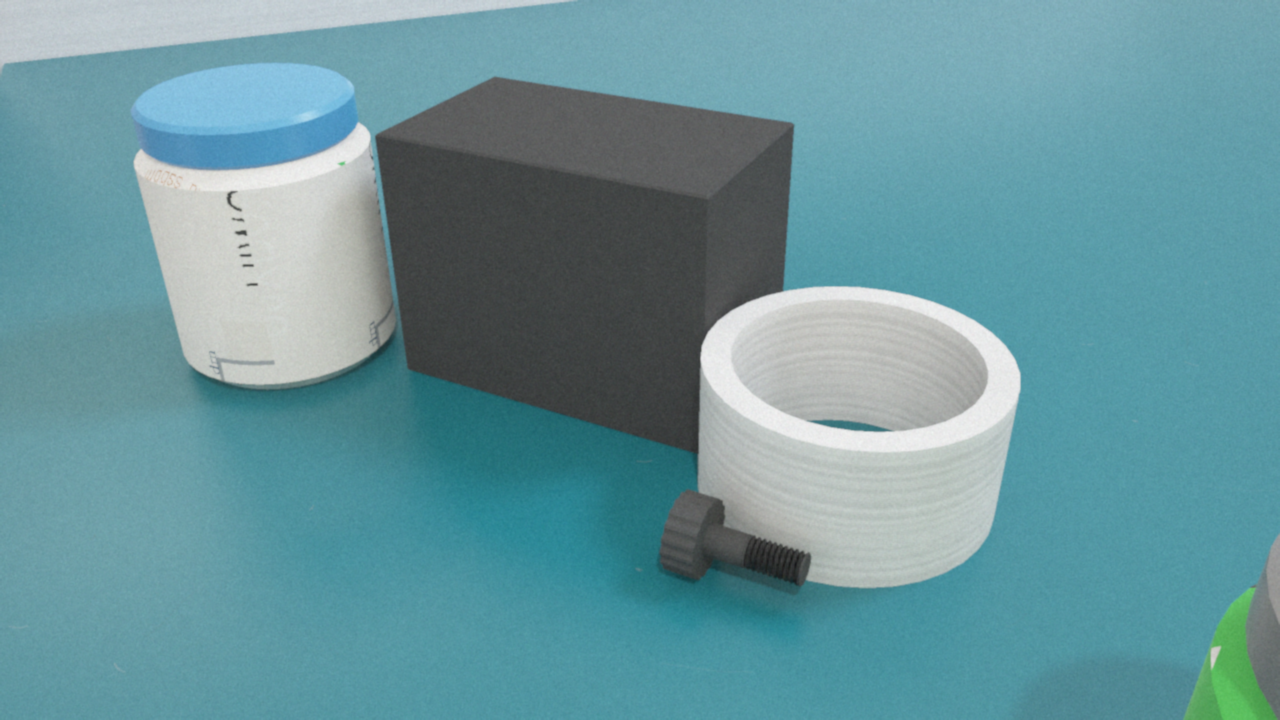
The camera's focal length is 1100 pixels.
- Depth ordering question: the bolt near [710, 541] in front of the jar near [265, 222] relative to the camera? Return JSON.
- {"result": true}
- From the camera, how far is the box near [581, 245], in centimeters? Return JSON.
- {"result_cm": 35.0}
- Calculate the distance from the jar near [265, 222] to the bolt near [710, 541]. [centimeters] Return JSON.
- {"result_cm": 18.4}
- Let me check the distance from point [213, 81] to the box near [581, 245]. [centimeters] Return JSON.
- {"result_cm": 15.6}
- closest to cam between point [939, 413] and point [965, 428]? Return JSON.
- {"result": "point [965, 428]"}
